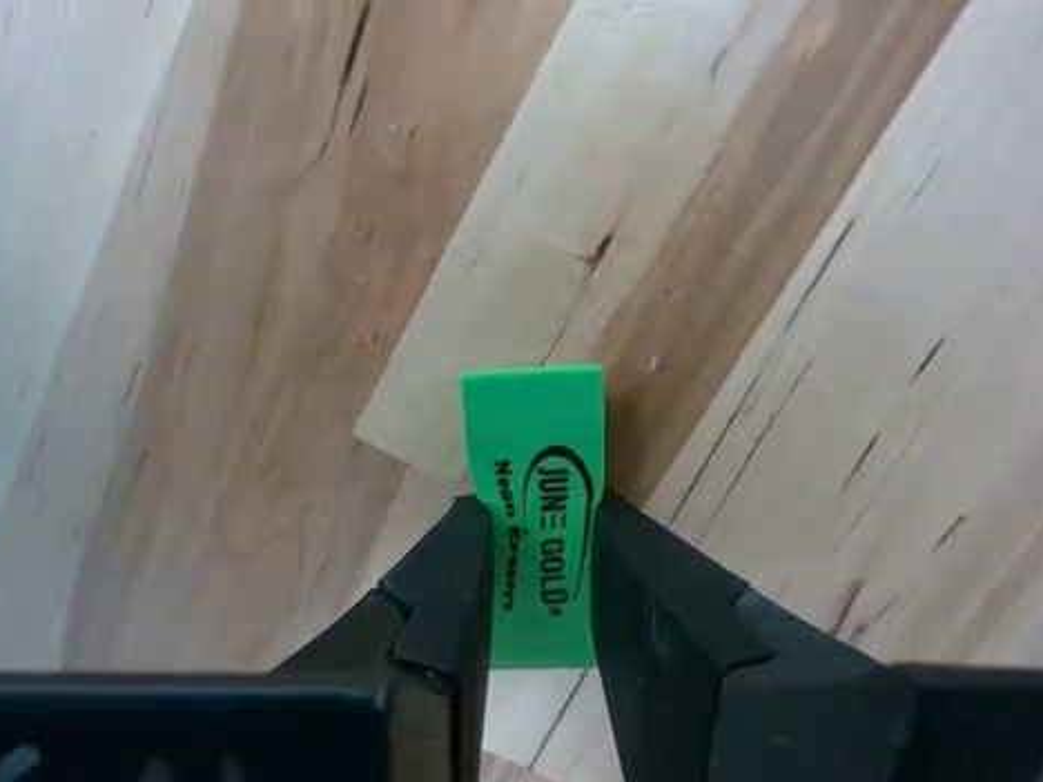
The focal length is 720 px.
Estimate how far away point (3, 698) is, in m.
0.034
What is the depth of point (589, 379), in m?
0.098
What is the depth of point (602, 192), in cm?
9.7
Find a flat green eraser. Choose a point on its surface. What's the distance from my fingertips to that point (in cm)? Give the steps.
Where the fingertips would meet: at (549, 533), depth ≈ 11.0 cm
Flat green eraser: at (540, 511), depth ≈ 10.2 cm
Ahead = object depth − fingertip depth = 10.2 − 11.0 = -0.8 cm
Right of the fingertips ≈ -0.2 cm
Down from the fingertips ≈ -0.4 cm
Straight-line distance = √(ahead² + right² + down²) = √((-0.8)² + (-0.2)² + (-0.4)²) = 0.9 cm
